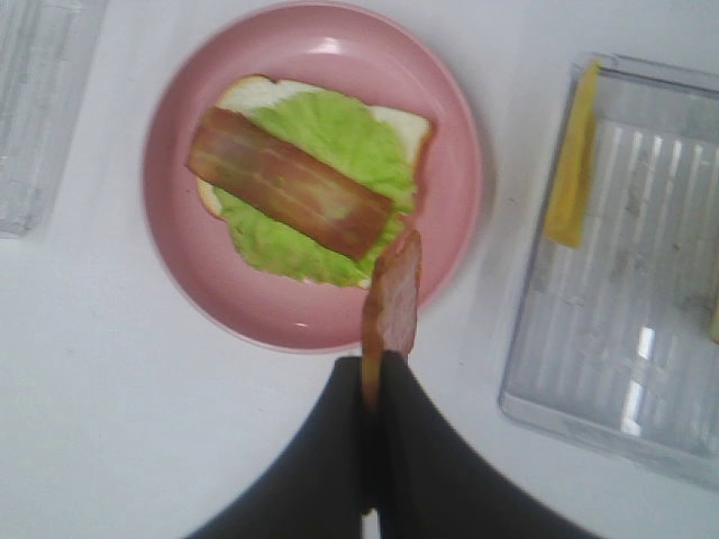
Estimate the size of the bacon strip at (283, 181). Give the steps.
Physical size ≈ 12.7 cm
Edge pixels: (195, 132), (379, 235)
Size in pixels = √((379 − 195)² + (235 − 132)²) = 211 px
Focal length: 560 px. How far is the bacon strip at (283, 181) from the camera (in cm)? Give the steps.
Depth = focal length × physical size / size in pixels = 560 × 12.7 / 211 = 33.7 cm
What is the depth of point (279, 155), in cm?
33.2
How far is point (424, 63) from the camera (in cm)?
33.5
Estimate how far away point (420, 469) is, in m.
0.075
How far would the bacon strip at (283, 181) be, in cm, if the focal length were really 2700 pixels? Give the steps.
Depth = focal length × physical size / size in pixels = 2700 × 12.7 / 211 = 162.5 cm
